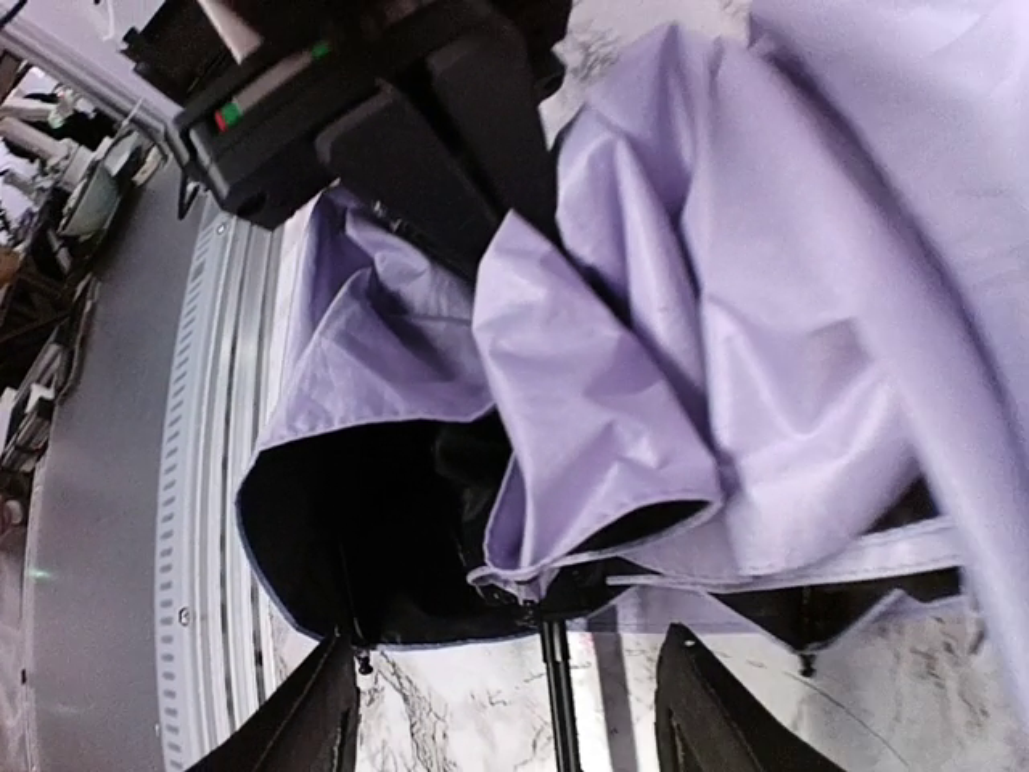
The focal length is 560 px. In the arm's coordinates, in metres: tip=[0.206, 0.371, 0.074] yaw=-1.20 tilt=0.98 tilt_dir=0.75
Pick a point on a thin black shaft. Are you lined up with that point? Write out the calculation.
Thin black shaft: at (552, 628)
Going straight down, the gripper lands at: (612, 644)
Offset right in the picture ~ -0.006 m
Offset up in the picture ~ 0.007 m
Picture right, in the arm's axes = (cos(yaw), sin(yaw)) = (cos(-1.20), sin(-1.20)) = (0.362, -0.932)
Picture up, in the arm's axes = (-sin(yaw), cos(yaw)) = (0.932, 0.362)
Move = offset right * picture right + offset up * picture up = -0.006 * (0.362, -0.932) + 0.007 * (0.932, 0.362) = (0.004, 0.008) m
New position = tip + move = (0.206, 0.371) + (0.004, 0.008) = (0.210, 0.379) m
Length of the move = sqrt(0.004**2 + 0.008**2) = 0.009 m
Lined up (within 0.02 m)? 0.009 < 0.02, so yes
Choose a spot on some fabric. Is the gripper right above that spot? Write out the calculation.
Fabric: at (769, 328)
Going straight down, the gripper lands at: (612, 644)
Offset right in the picture ~ 0.054 m
Offset up in the picture ~ 0.045 m
Picture right, in the arm's axes = (cos(yaw), sin(yaw)) = (cos(-1.20), sin(-1.20)) = (0.362, -0.932)
Picture up, in the arm's axes = (-sin(yaw), cos(yaw)) = (0.932, 0.362)
Move = offset right * picture right + offset up * picture up = 0.054 * (0.362, -0.932) + 0.045 * (0.932, 0.362) = (0.061, -0.034) m
New position = tip + move = (0.206, 0.371) + (0.061, -0.034) = (0.267, 0.337) m
Length of the move = sqrt(0.061**2 + (-0.034)**2) = 0.070 m
Lined up (within 0.02 m)? 0.070 >= 0.02, so no
